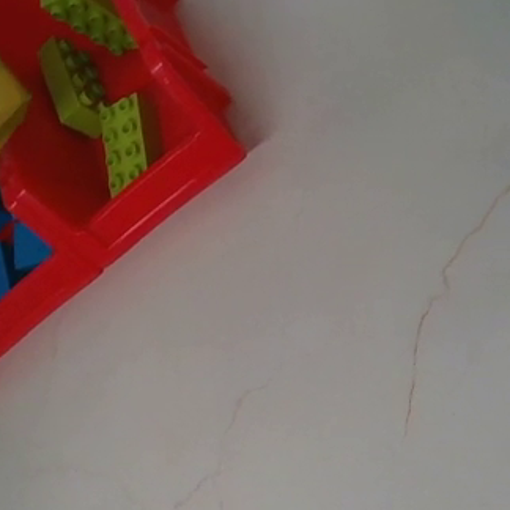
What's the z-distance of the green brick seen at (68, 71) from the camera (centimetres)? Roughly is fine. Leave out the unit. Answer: 41
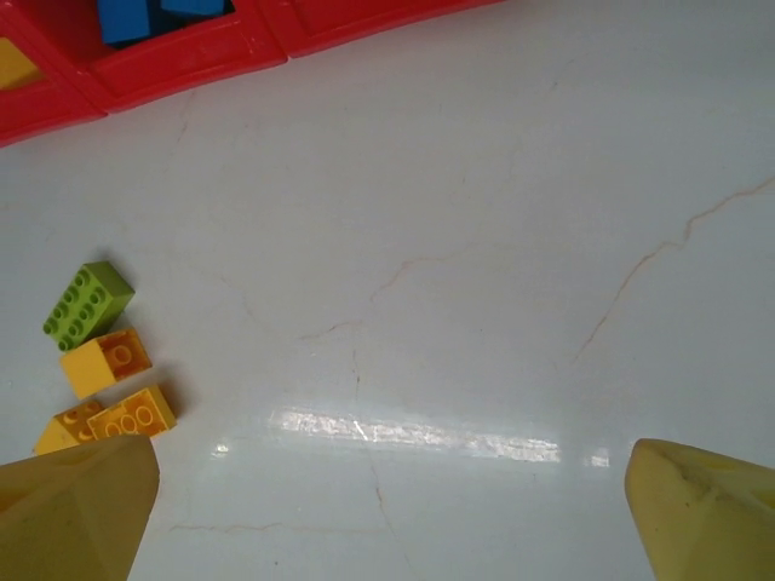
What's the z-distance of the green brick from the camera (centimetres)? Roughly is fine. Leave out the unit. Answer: 31
